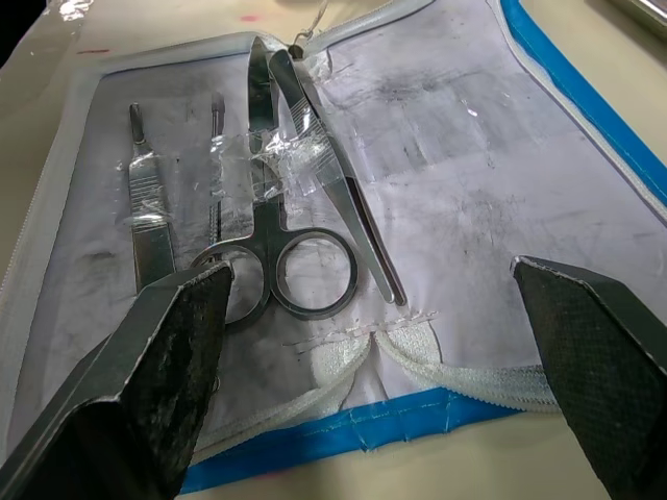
1. Which is farther from the spot the photo was taken from, the spot at (346, 228) or the spot at (410, 369)?
The spot at (346, 228).
2. Compute the depth of the spot at (320, 440) in camera coordinates.
Roughly 8.0 centimeters.
3. Looking at this photo, what's the depth of the spot at (239, 482)?
Roughly 7.7 centimeters.
4. What's the camera depth reading for the spot at (269, 180)?
Roughly 12.2 centimeters.
5. What is the direct line distance between the spot at (269, 180) and the spot at (410, 369)?
Roughly 6.8 centimeters.
6. Tell me the distance between the camera and the spot at (461, 155).
Roughly 12.0 centimeters.
